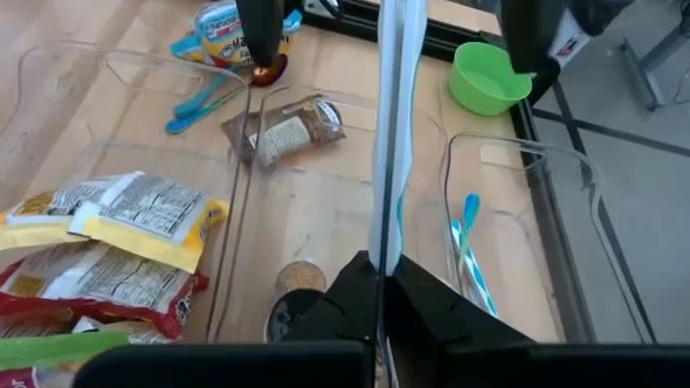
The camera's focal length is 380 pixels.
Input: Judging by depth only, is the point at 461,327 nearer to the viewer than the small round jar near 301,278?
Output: yes
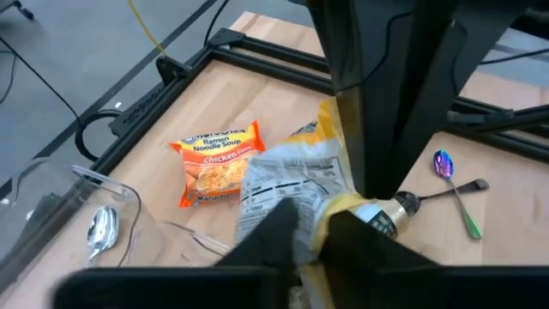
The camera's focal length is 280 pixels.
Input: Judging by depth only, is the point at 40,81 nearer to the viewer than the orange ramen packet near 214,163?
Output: no
